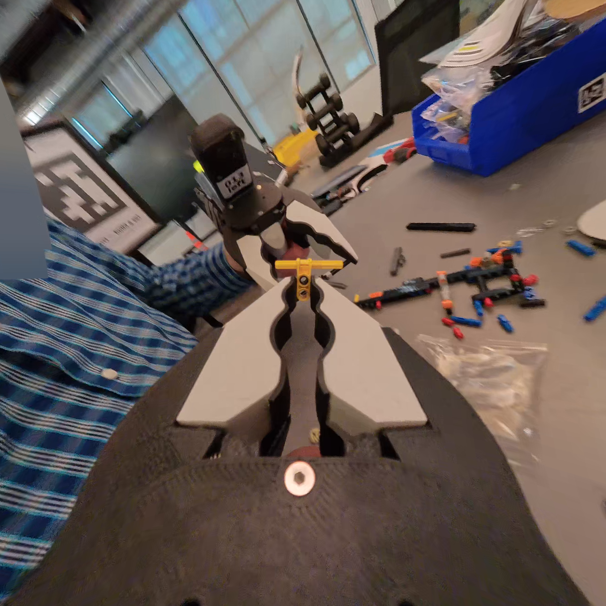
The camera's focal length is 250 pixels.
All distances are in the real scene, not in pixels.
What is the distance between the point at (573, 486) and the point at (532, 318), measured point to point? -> 4.6 inches
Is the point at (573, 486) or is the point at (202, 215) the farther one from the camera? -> the point at (202, 215)
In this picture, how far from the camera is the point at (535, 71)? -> 11.5 inches
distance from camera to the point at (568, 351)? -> 6.9 inches
